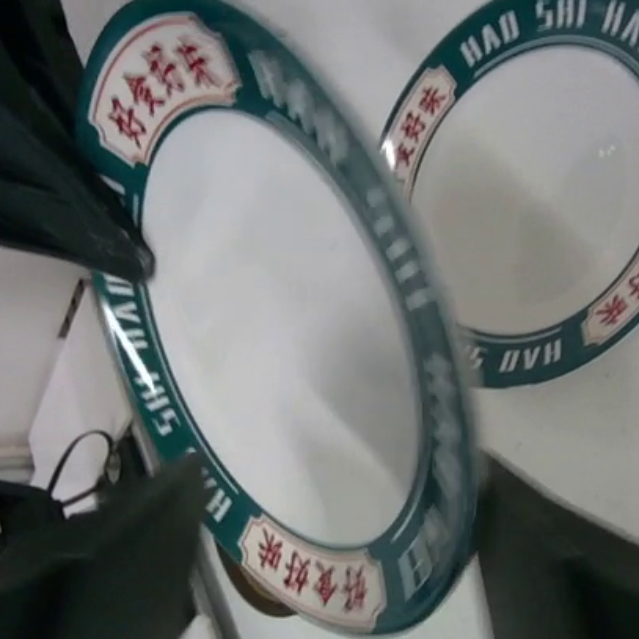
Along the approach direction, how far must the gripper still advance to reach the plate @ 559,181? 0.158 meters ahead.
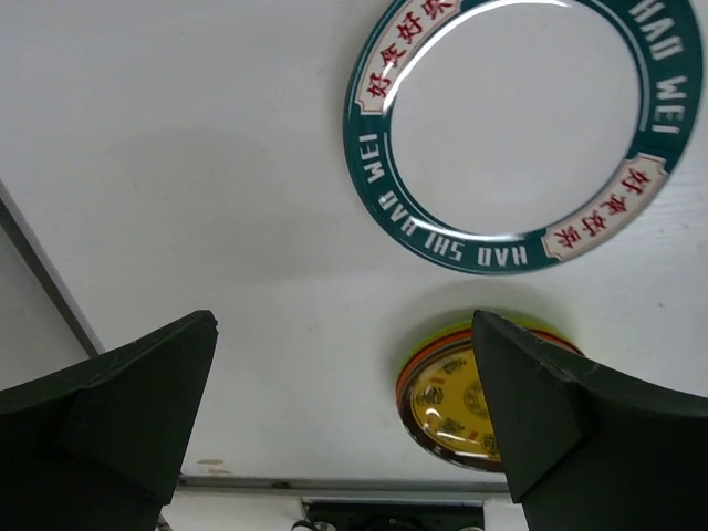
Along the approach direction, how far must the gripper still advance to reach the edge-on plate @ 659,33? 0.138 meters ahead.
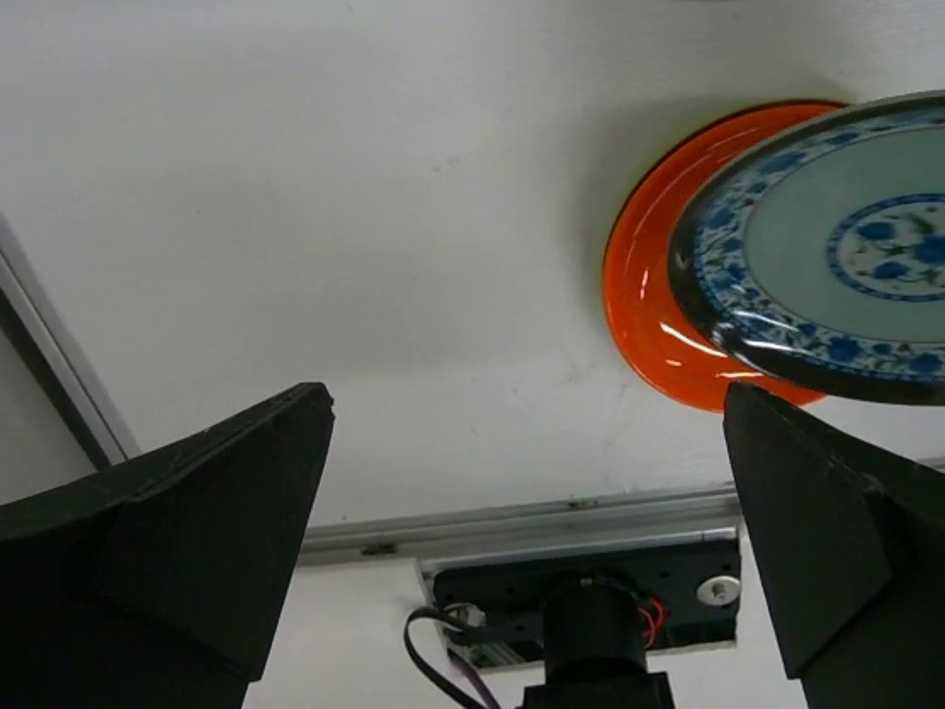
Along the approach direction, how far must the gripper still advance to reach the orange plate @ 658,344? 0.111 meters ahead.
